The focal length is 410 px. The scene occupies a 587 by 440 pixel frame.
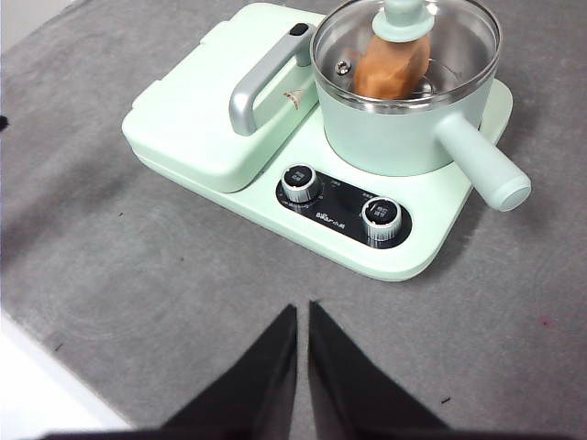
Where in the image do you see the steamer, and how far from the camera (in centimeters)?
(404, 128), 33.3 centimeters

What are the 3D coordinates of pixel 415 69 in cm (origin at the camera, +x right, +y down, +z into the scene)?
(10.1, -13.3, 36.8)

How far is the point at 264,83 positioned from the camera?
39.6 centimetres

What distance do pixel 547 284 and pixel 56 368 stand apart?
46.2 cm

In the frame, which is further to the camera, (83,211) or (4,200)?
(4,200)

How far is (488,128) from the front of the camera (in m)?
0.403

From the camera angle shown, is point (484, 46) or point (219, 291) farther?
point (219, 291)

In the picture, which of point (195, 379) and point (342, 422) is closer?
point (342, 422)

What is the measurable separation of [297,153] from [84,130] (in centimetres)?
34.7

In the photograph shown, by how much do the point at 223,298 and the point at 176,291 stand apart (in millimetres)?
52

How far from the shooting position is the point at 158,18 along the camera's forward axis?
726mm

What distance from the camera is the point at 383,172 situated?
38.9 cm

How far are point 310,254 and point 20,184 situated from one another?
0.409 meters

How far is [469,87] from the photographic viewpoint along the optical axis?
316 mm

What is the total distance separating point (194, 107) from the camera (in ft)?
1.445

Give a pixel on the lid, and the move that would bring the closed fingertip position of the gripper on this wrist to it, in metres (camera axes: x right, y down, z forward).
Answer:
(405, 37), offset (0.083, -0.175, 0.210)

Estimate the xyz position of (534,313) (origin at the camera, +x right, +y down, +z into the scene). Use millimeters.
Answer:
(199, 82, 355)

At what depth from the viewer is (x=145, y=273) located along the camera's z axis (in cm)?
44.2

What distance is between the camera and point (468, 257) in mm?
393

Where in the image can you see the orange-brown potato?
(390, 67)
